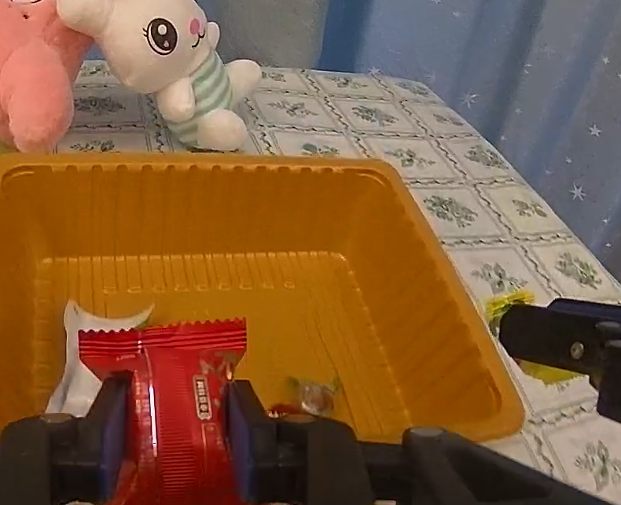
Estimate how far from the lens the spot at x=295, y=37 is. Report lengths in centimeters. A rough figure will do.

67 cm

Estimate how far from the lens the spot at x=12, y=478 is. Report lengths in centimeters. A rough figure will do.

7 cm

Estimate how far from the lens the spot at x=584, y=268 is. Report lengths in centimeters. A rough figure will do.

51 cm

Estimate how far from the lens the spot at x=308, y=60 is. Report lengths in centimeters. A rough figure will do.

70 cm

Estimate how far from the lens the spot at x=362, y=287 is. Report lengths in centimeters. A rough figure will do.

40 cm

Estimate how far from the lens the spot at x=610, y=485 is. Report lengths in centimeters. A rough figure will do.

33 cm

